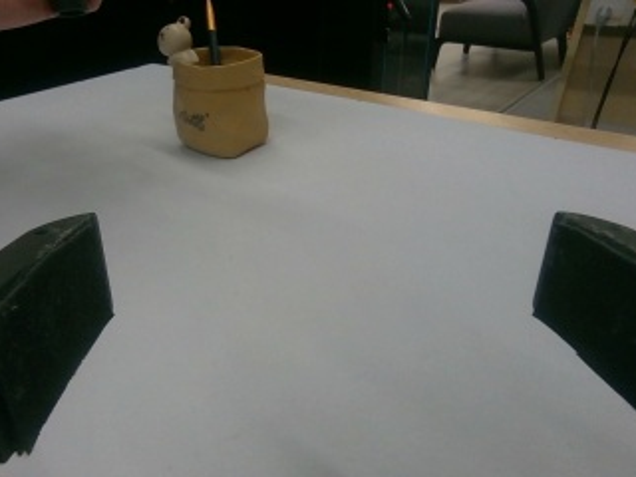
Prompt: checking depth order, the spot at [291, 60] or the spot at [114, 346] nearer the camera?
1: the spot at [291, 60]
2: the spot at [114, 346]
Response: 2: the spot at [114, 346]

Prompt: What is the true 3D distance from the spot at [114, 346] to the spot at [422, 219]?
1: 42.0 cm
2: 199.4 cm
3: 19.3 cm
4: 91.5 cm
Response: 3: 19.3 cm

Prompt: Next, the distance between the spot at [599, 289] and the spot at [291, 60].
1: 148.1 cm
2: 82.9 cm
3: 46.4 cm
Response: 1: 148.1 cm

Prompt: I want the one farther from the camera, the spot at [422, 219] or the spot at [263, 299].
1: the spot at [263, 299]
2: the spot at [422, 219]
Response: 2: the spot at [422, 219]

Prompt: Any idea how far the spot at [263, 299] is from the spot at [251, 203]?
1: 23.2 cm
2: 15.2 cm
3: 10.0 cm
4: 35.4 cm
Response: 3: 10.0 cm

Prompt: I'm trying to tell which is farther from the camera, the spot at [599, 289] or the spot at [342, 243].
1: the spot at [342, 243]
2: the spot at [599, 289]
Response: 1: the spot at [342, 243]

